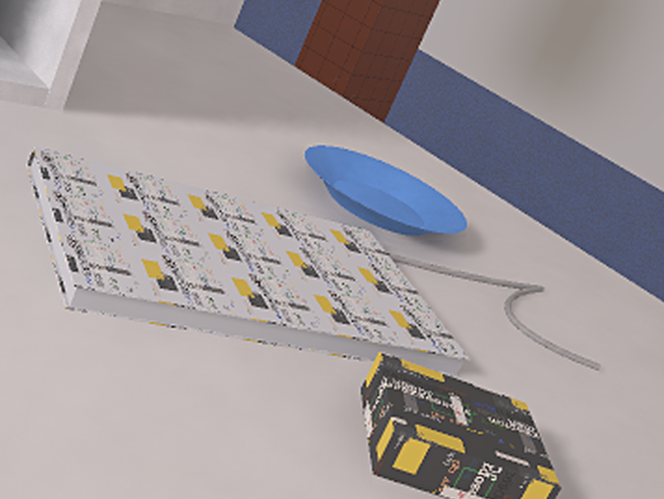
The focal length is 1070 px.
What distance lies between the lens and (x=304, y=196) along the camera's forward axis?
2.768ft

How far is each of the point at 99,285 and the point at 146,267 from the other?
0.145ft

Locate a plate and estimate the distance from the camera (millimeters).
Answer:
[384, 192], 927 millimeters

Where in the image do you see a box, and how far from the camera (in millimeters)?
(456, 440), 525 millimeters

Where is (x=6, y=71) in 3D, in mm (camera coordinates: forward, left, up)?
(771, 230, 126)

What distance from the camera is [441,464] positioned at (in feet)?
1.695

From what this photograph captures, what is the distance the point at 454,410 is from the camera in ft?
1.814

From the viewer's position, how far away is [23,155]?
0.689 metres

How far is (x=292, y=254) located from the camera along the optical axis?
68.8 centimetres

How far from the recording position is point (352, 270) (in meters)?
0.704

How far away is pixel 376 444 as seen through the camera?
52.8 cm

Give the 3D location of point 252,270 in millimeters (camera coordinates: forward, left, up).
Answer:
(638, 47, -13)

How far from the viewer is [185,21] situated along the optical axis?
1.215 meters

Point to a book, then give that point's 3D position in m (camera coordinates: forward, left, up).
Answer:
(227, 267), at (0.629, 0.060, -0.010)
